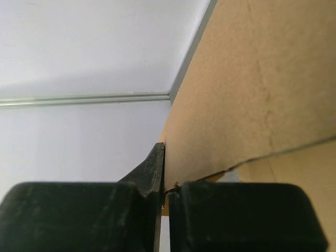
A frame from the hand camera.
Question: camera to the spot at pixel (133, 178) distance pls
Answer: It's about 86 mm away.

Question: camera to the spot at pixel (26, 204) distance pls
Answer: It's about 32 mm away.

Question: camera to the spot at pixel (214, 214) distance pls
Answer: It's about 32 mm away.

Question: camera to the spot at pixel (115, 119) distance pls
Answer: It's about 802 mm away.

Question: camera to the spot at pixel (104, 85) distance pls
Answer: It's about 755 mm away.

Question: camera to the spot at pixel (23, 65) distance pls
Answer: It's about 592 mm away.

